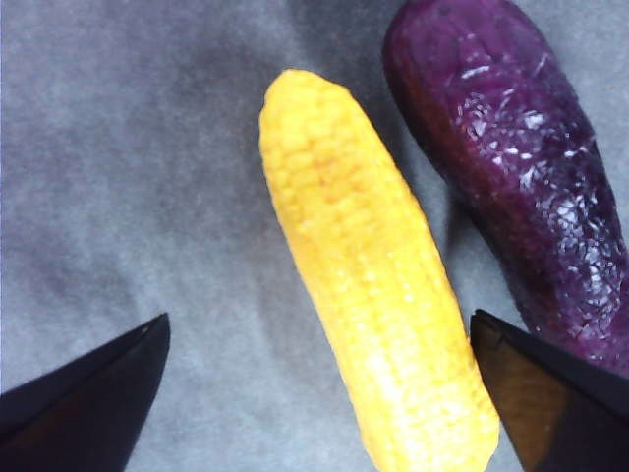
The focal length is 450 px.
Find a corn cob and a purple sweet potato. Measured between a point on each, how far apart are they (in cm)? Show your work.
Corn cob: pixel (373, 276), depth ≈ 11.1 cm
Purple sweet potato: pixel (511, 167), depth ≈ 11.4 cm
Gap in the image plane ≈ 4.5 cm
Depth gap = 11.4 - 11.1 = 0.3 cm
Total distance = √(gap in the image plane² + depth gap²) = √(4.5² + 0.3²) = 4.5 cm
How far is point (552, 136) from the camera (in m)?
0.11
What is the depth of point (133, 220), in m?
0.14
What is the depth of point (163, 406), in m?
0.16
